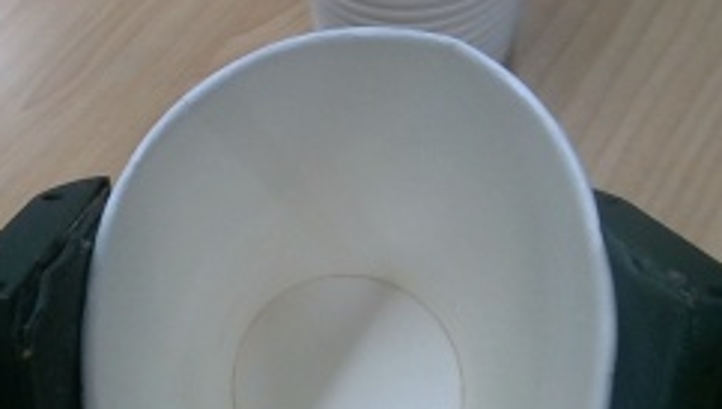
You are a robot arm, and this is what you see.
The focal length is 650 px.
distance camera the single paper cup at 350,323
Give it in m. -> ~0.129 m
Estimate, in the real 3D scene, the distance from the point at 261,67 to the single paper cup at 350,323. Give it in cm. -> ~5.6 cm
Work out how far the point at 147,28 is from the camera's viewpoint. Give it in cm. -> ~26.2 cm
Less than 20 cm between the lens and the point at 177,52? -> no
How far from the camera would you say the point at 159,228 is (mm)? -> ~96 mm
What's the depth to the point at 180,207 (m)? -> ~0.098 m
